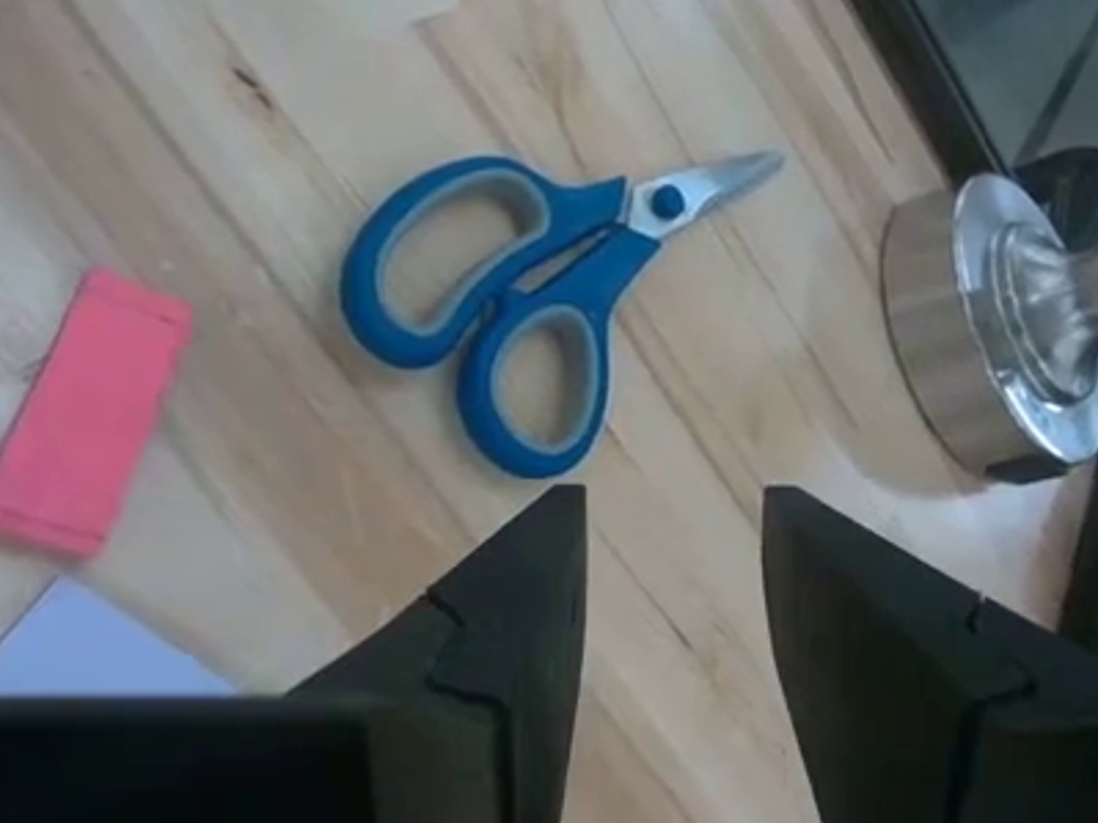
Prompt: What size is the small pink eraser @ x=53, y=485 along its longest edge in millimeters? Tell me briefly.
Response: Roughly 48 millimeters.

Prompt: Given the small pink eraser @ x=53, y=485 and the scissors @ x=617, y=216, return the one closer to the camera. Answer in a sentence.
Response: The small pink eraser is in front.

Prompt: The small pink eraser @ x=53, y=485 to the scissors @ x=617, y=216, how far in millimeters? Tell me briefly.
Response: 154 millimeters or so.

